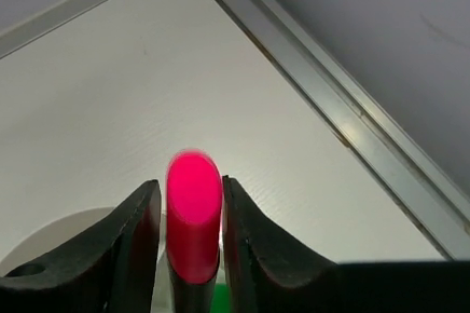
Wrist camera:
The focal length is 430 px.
The arm's lateral step to align the jaws with the pink-capped highlighter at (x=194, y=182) is 0.002 meters right.
